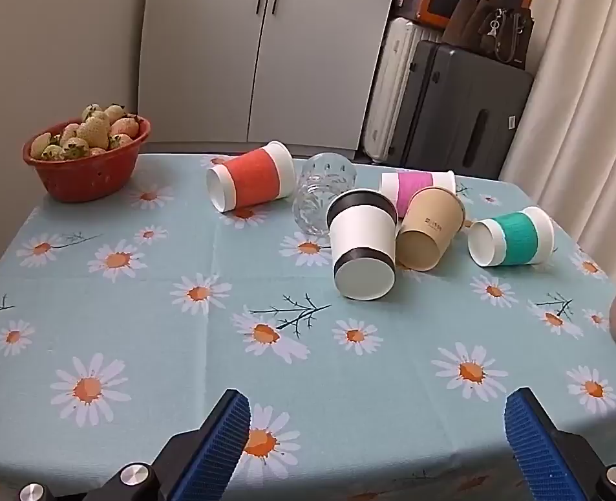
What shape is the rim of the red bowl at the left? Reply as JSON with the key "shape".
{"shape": "round"}
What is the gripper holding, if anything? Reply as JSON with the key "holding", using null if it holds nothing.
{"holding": null}
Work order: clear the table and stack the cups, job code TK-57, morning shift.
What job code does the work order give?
TK-57
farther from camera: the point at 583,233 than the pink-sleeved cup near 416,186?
Yes.
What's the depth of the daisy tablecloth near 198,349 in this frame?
29.5 cm.
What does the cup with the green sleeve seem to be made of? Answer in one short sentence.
It seems to be made of paper.
